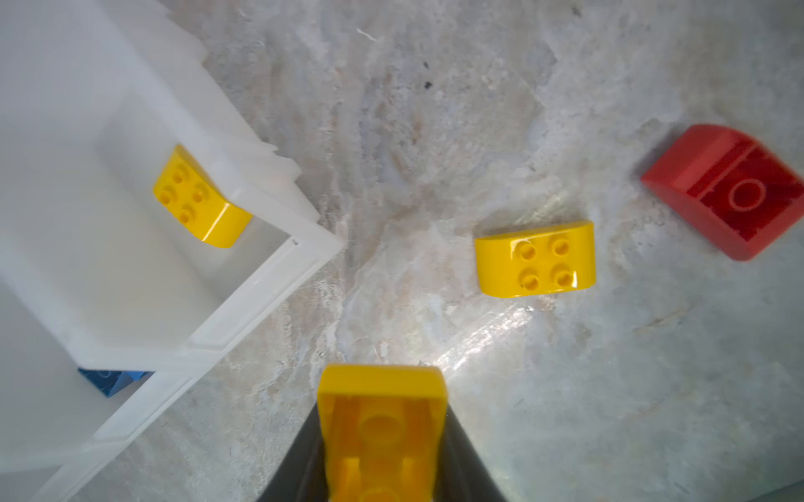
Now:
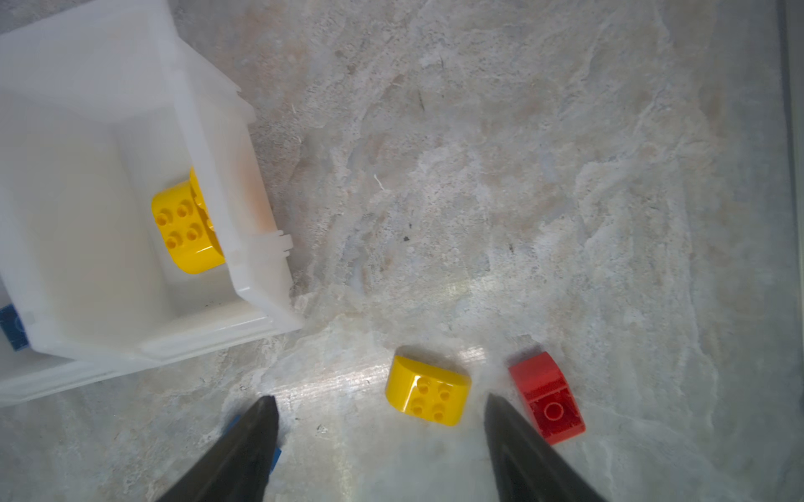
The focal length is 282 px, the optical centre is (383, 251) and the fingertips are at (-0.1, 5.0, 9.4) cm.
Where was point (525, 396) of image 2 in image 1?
[689, 194]
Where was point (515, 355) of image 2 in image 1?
[643, 159]
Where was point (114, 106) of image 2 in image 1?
[80, 105]
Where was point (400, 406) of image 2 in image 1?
[506, 291]
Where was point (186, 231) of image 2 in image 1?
[191, 195]
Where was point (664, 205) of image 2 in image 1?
out of view
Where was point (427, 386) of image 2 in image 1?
[532, 246]
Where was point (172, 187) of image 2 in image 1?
[166, 165]
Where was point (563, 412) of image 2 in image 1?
[765, 189]
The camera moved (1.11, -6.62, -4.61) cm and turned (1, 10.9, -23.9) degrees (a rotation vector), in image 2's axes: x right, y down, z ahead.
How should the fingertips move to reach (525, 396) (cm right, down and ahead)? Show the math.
In image 1: (689, 194)
Lens distortion: small, but non-square pixels can throw off triangulation
Depth: about 20.5 cm
Right of the camera: about 10.5 cm
Down from the camera: about 9.9 cm
Offset = (right, down, depth) - fingertips = (10.5, 9.9, 20.5) - (-0.1, 5.0, 9.4) = (10.6, 4.9, 11.1) cm
Would closing now pinch that exact spot? no
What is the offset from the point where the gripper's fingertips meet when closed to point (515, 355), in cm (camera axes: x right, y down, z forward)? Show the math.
In image 1: (643, 159)
Lens distortion: small, but non-square pixels can throw off triangulation
Depth: about 22.2 cm
Right of the camera: about 10.5 cm
Down from the camera: about 7.7 cm
Offset = (right, down, depth) - fingertips = (10.5, 7.7, 22.2) - (-0.1, 5.0, 9.4) = (10.6, 2.7, 12.8) cm
Would closing now pinch that exact spot? no
